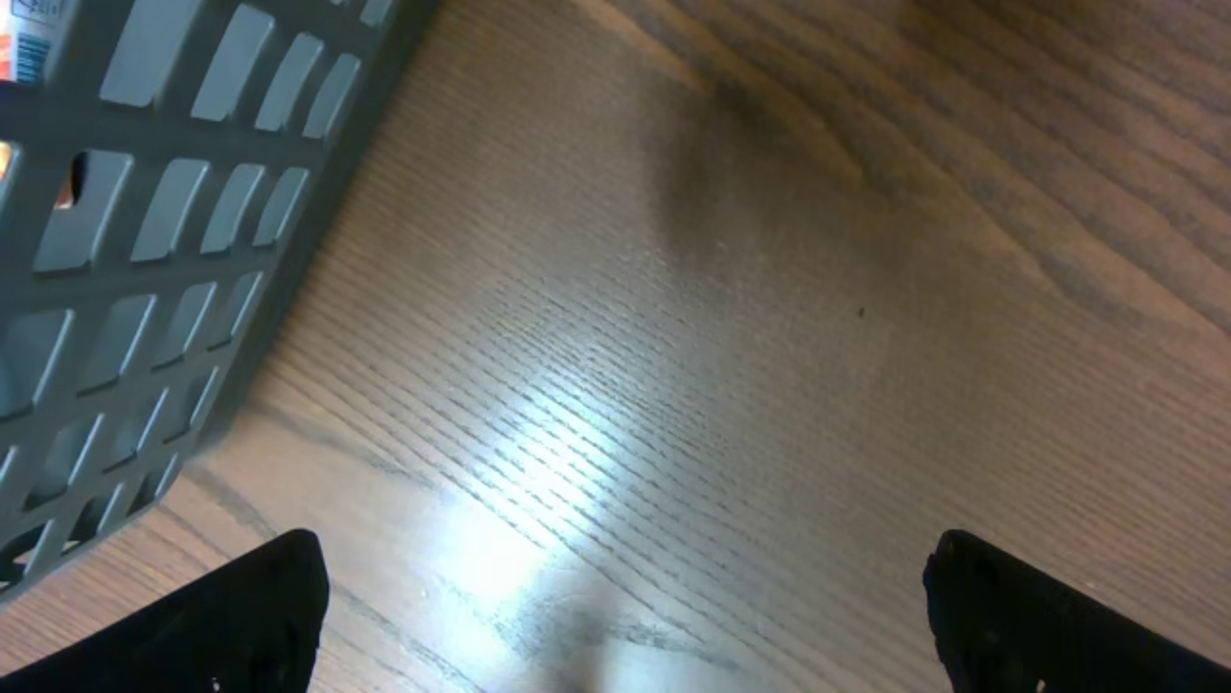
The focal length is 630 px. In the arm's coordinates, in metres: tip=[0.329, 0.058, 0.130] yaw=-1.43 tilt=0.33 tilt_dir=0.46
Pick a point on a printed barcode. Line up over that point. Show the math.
Printed barcode: at (35, 56)
Where the gripper would land: (657, 384)
Gap right in the picture ≈ -0.095 m
Gap up in the picture ≈ 0.077 m
Picture right, in the arm's axes = (cos(yaw), sin(yaw)) = (cos(-1.43), sin(-1.43)) = (0.140, -0.990)
Picture up, in the arm's axes = (-sin(yaw), cos(yaw)) = (0.990, 0.140)
Move = gap right * picture right + gap up * picture up = -0.095 * (0.140, -0.990) + 0.077 * (0.990, 0.140) = (0.063, 0.105) m
New position = tip + move = (0.329, 0.058) + (0.063, 0.105) = (0.392, 0.163) m
Length of the move = sqrt(0.063^2 + 0.105^2) = 0.122 m
Already lined up (within 0.02 m)? 0.122 >= 0.02, so no
